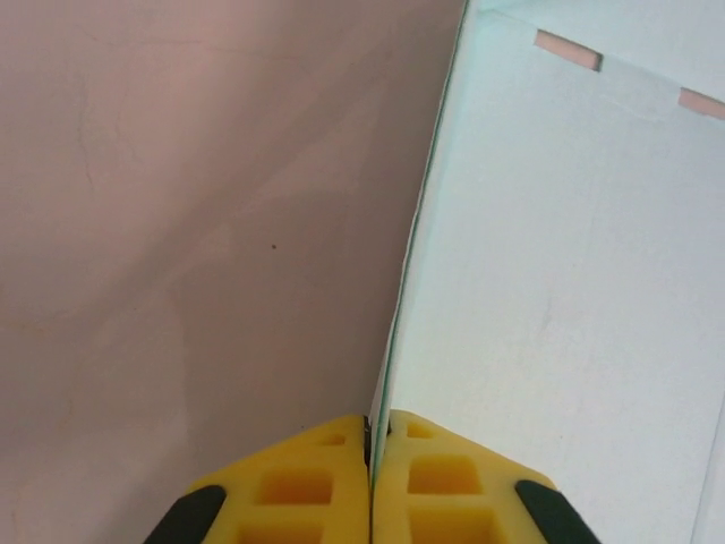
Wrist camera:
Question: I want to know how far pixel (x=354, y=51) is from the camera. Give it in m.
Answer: 0.108 m

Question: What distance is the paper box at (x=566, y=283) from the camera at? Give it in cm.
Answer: 12.0 cm

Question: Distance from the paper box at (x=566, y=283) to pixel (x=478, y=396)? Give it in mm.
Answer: 39 mm

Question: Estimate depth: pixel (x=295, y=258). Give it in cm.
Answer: 11.0 cm

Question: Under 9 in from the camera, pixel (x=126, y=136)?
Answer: yes

